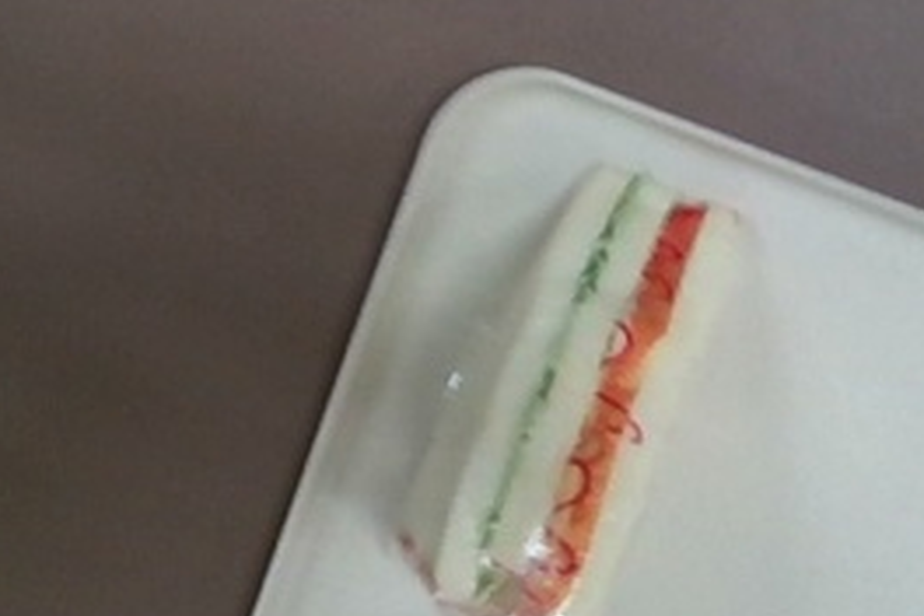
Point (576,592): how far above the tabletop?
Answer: 8.5 centimeters
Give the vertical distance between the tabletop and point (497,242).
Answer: 0.0 centimeters
